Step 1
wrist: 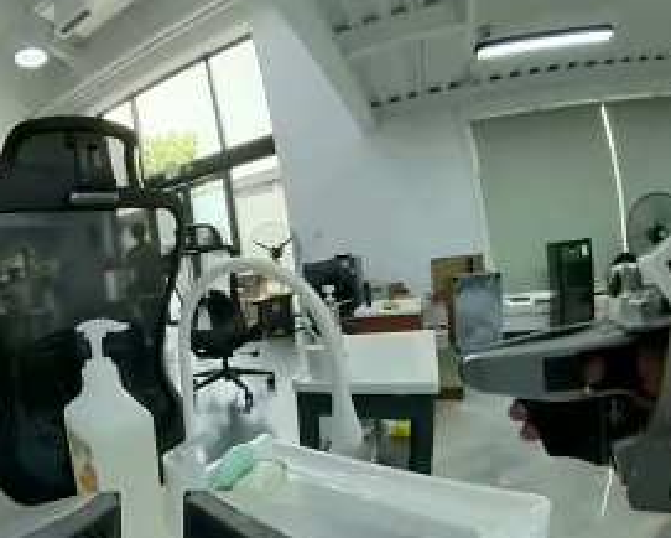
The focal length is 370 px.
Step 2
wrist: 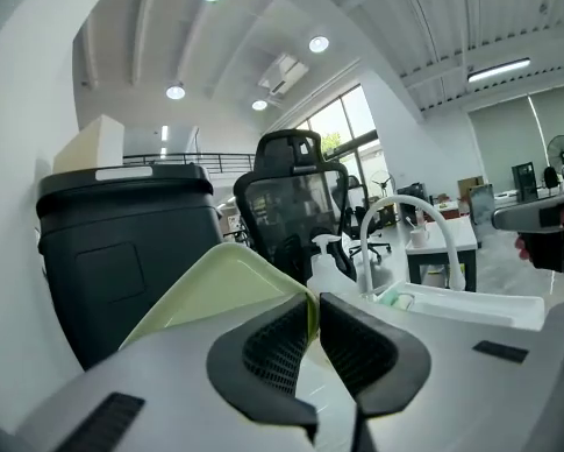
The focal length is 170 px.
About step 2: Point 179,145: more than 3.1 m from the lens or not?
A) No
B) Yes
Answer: B
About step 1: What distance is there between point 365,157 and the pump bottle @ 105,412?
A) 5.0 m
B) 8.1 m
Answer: A
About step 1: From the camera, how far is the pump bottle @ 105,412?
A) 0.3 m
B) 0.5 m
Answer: A
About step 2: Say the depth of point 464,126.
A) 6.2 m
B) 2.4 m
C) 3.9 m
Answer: B
